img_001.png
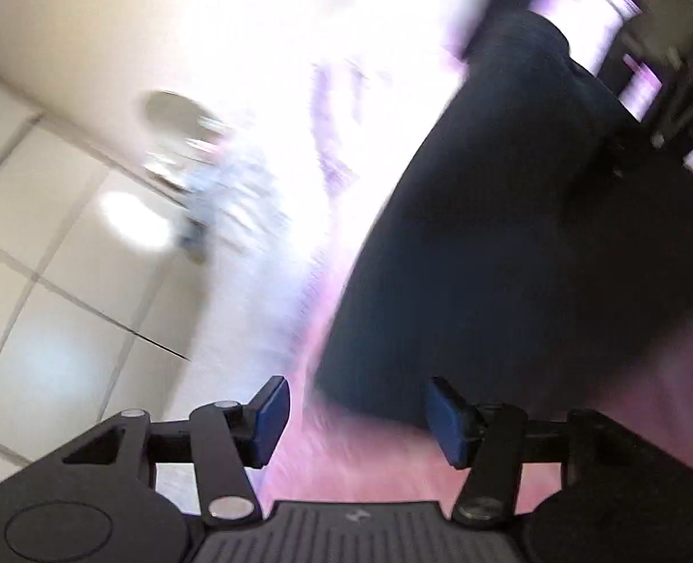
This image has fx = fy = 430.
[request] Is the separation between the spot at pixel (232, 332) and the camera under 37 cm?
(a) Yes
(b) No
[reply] b
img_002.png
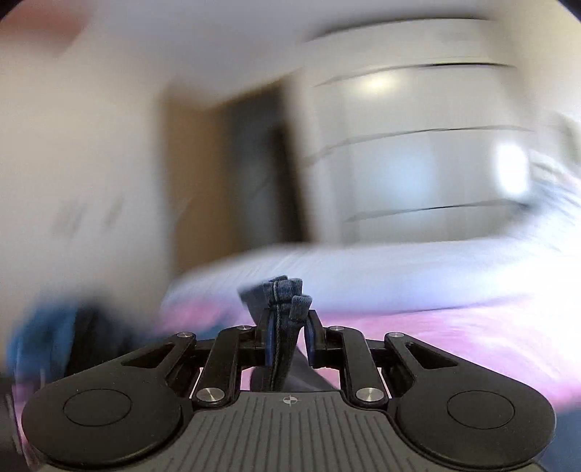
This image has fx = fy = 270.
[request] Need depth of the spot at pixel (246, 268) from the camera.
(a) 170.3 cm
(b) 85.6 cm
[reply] b
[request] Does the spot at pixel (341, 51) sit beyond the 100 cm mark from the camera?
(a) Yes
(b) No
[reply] a
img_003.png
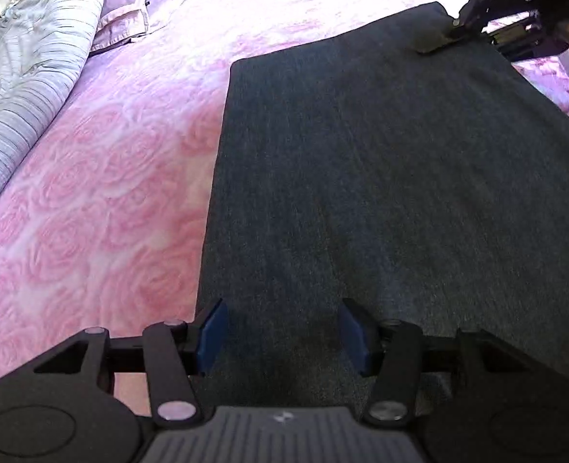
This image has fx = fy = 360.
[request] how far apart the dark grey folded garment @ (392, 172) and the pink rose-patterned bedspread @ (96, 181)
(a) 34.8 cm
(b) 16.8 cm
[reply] a
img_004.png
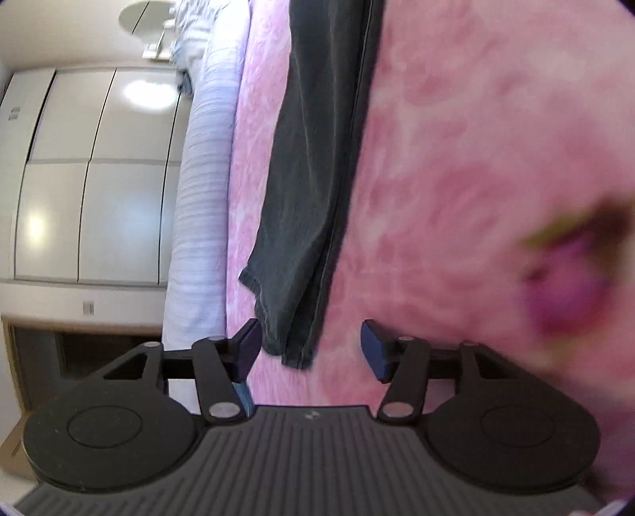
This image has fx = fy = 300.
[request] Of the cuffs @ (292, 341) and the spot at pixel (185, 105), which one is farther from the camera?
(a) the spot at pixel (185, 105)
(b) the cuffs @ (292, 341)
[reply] a
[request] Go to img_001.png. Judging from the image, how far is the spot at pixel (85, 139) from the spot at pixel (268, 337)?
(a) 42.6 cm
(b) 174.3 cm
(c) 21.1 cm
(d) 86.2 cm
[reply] b
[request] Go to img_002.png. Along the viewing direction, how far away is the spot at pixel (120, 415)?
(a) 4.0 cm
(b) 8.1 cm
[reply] a
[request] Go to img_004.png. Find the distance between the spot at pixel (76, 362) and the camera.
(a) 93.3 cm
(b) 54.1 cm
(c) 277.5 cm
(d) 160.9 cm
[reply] d
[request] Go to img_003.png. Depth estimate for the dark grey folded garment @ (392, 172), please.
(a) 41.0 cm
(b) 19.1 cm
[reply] b
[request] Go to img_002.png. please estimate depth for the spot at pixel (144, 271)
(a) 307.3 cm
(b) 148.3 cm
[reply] b
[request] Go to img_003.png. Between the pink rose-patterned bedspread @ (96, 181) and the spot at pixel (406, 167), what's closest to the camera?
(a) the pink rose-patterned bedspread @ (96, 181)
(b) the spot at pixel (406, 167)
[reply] b
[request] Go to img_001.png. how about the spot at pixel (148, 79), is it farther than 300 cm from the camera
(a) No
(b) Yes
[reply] a
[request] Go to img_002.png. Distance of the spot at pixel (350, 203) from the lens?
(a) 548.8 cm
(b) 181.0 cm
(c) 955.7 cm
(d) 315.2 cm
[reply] b
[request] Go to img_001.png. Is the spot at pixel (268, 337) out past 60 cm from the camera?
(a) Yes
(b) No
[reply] a
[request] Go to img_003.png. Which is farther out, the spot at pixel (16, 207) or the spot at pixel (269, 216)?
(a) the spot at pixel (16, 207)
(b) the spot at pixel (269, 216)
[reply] a
